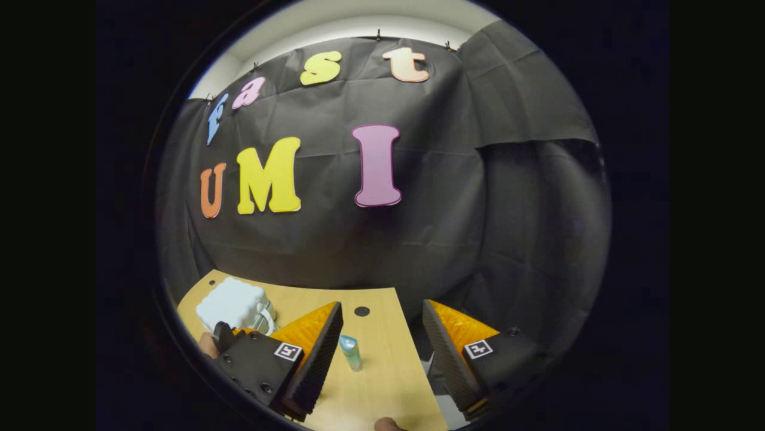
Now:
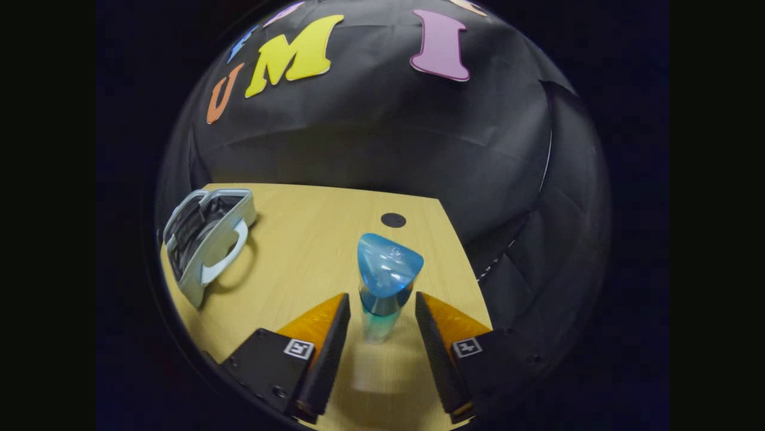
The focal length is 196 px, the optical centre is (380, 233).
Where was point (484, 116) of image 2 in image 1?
[420, 223]
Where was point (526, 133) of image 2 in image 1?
[460, 224]
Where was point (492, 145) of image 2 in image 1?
[431, 245]
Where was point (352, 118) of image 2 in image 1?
[318, 245]
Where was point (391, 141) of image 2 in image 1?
[350, 259]
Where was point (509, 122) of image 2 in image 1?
[443, 220]
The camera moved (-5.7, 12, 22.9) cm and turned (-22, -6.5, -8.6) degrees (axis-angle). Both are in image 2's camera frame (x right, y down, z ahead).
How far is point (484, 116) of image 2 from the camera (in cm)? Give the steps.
In image 1: (420, 223)
Lens distortion: too large to triangulate
Estimated depth ≈ 44.5 cm
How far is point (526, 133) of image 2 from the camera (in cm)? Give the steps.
In image 1: (460, 224)
Lens distortion: too large to triangulate
Estimated depth ≈ 45.4 cm
